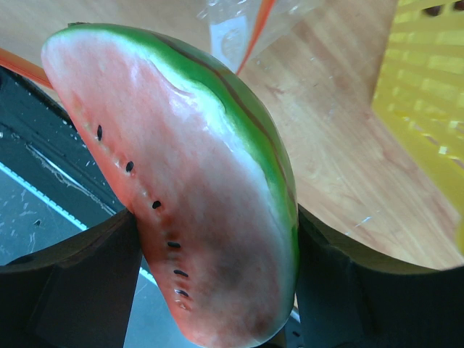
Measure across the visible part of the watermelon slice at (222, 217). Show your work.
Actual span ≈ 12.3 cm
Opposite edges: (122, 26), (280, 328)
Apparent span = √((280 − 122)² + (328 − 26)²) = 341 px
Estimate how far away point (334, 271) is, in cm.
8.3
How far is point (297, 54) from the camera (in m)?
0.307
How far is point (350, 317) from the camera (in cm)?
7.2
